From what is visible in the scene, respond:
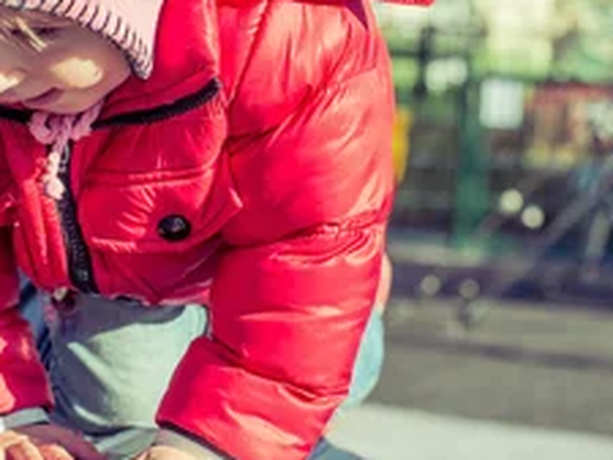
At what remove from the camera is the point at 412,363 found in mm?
5724

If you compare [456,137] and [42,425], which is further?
[456,137]

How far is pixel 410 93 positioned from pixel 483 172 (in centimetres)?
104

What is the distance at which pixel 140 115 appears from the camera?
1559 millimetres

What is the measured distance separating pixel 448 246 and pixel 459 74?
63.1 inches

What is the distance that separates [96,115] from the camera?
5.14 feet

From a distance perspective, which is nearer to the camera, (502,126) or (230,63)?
(230,63)

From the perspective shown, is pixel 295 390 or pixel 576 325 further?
pixel 576 325

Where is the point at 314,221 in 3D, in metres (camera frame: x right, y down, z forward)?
(0.01, -0.01, 1.63)

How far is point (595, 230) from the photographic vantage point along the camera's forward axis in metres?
8.65

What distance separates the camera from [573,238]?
38.6ft

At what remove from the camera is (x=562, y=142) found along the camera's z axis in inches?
498

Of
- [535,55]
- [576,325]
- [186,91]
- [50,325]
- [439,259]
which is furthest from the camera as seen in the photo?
[535,55]

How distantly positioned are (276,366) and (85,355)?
0.41 m

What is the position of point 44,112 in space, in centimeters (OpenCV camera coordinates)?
(-27, -12, 155)

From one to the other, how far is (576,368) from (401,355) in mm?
672

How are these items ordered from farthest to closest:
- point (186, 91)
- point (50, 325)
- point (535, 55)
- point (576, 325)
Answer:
1. point (535, 55)
2. point (576, 325)
3. point (50, 325)
4. point (186, 91)

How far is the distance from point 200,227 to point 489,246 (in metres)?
10.2

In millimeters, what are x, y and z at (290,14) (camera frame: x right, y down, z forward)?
(-18, -232, 1626)

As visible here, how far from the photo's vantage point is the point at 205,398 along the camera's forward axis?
1563mm

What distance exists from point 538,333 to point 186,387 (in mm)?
5410

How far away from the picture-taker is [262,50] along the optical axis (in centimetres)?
160

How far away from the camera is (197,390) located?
158cm
